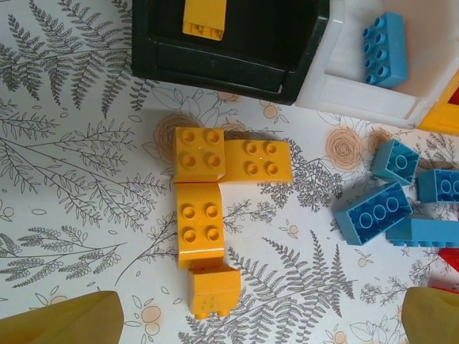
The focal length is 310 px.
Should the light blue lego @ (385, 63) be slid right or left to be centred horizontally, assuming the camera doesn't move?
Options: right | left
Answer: left
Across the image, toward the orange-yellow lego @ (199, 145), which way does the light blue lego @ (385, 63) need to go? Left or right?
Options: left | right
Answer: left
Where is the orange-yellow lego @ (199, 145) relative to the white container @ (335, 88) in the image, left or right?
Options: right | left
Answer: left
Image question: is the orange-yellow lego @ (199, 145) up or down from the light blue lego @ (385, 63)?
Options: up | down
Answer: down
